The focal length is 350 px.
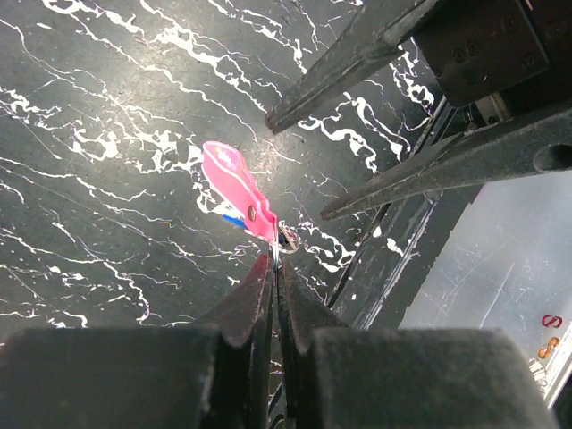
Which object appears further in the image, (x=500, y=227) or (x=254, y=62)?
(x=500, y=227)

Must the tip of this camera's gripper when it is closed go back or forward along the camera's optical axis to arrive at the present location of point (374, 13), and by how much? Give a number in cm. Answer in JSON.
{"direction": "back", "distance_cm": 4.1}

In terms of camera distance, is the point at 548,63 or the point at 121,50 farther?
the point at 121,50

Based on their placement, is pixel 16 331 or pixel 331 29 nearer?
pixel 16 331

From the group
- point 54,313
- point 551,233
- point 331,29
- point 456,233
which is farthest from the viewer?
point 551,233

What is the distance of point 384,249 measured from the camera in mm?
482

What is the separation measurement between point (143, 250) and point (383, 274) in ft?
1.03

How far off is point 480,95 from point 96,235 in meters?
0.35

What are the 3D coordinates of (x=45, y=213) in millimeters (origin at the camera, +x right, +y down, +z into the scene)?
(-228, -4, 338)

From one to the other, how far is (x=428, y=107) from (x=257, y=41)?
0.793 feet

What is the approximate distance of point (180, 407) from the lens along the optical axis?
3.0 cm

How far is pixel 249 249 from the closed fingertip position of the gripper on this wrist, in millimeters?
269

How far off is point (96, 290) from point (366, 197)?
1.101ft

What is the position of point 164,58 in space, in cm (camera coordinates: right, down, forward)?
(-11.5, -15.8, 34.8)

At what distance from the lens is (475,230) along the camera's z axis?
1.743 ft

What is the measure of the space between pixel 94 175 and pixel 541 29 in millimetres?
357

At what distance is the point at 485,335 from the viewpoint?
0.110 ft

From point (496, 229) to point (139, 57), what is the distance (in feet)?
1.80

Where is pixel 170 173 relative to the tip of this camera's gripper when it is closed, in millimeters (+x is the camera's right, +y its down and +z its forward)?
(-114, -64, 221)

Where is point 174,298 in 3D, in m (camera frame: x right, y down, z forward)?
(-0.119, 0.092, 0.396)

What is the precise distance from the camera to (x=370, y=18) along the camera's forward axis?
0.11 metres

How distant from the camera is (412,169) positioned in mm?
125

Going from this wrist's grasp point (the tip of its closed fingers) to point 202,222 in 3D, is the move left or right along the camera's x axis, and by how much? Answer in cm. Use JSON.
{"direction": "left", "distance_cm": 8.4}

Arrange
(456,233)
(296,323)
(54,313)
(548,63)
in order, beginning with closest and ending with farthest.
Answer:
1. (296,323)
2. (548,63)
3. (54,313)
4. (456,233)

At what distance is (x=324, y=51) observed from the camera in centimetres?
40.1

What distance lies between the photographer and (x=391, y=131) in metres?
0.45

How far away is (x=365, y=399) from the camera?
3.0cm
